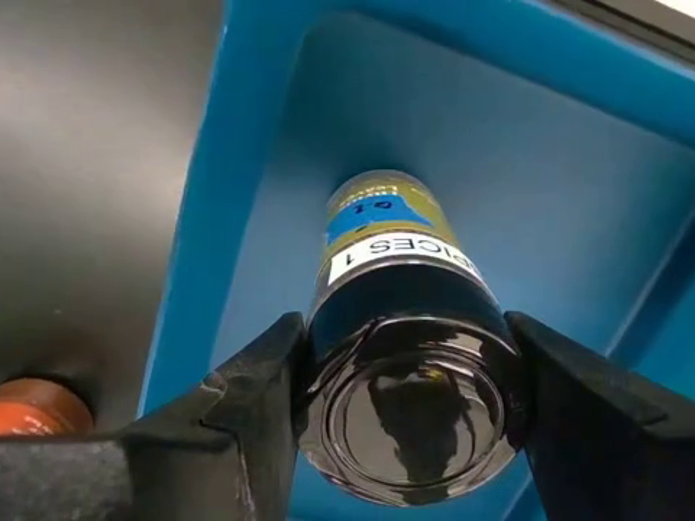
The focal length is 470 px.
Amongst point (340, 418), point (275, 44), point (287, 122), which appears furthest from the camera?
point (287, 122)

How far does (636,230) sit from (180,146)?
182mm

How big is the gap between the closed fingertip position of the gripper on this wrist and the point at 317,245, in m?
0.090

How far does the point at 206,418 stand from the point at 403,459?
0.039 meters

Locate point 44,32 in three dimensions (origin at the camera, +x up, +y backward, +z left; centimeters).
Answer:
(7.9, -16.6, 10.4)

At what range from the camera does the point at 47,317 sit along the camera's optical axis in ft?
0.676

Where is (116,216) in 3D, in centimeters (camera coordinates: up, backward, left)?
(1.7, -18.9, 9.1)

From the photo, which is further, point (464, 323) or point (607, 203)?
point (607, 203)

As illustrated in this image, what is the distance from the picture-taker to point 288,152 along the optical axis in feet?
0.582

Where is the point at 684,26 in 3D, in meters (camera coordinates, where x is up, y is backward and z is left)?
(0.080, -0.154, -0.115)

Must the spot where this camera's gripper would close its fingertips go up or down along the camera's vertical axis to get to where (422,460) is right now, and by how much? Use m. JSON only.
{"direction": "down", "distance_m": 0.018}

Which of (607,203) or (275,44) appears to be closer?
(275,44)

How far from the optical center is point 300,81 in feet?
0.553

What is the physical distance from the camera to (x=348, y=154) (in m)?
0.177

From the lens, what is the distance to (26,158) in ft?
0.596

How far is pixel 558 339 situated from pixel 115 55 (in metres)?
0.169

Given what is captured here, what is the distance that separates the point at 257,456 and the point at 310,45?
141mm

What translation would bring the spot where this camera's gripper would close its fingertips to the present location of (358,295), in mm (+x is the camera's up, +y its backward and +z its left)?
(11, 19, 14)

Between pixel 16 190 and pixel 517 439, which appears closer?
pixel 517 439

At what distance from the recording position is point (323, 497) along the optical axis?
0.239 meters

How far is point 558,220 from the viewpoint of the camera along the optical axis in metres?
0.185

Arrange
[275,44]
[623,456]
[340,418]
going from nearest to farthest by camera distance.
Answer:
[623,456] < [340,418] < [275,44]

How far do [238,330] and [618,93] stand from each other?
0.169 meters

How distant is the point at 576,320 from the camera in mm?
200

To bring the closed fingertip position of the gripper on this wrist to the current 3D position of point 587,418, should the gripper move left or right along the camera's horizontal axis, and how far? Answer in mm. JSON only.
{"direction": "right", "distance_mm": 20}

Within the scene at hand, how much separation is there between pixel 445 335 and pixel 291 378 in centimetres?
2.8

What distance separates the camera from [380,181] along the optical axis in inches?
6.06
